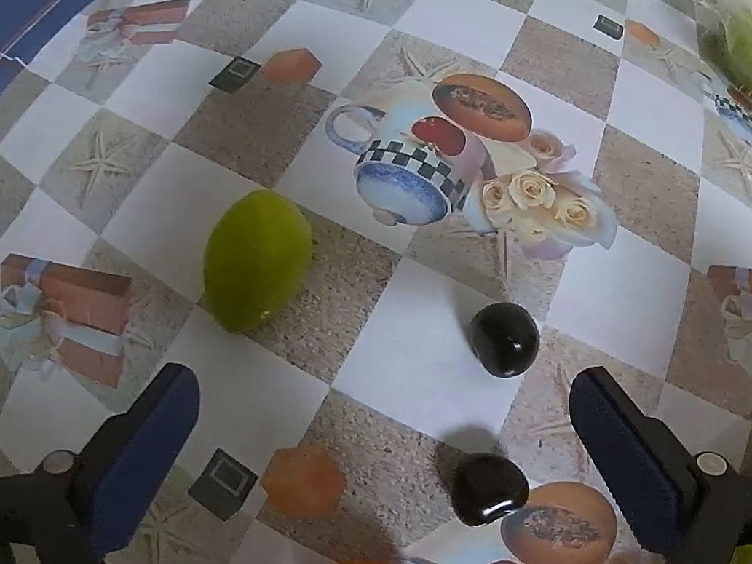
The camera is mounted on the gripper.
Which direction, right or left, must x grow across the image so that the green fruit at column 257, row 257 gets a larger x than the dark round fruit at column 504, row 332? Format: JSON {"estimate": "left"}
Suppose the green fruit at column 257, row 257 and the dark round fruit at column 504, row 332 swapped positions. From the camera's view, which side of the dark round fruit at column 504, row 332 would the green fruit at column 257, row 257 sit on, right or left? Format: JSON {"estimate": "right"}
